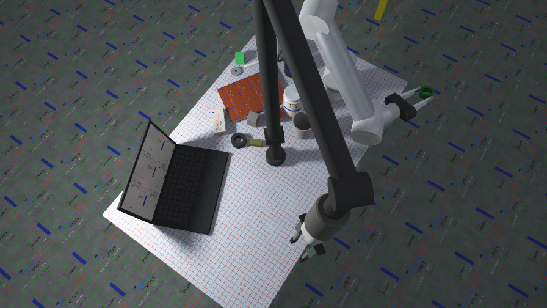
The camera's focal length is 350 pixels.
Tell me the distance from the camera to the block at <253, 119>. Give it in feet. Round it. 4 ft or so.
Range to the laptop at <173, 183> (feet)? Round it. 4 ft.
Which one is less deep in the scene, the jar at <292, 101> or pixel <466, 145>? I'd say the jar at <292, 101>.
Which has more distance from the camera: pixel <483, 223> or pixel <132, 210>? I'd go with pixel <483, 223>.
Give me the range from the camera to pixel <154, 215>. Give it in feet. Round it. That's 4 ft.
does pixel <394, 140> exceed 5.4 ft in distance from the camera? Yes
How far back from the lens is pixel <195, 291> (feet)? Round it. Depth: 6 ft.
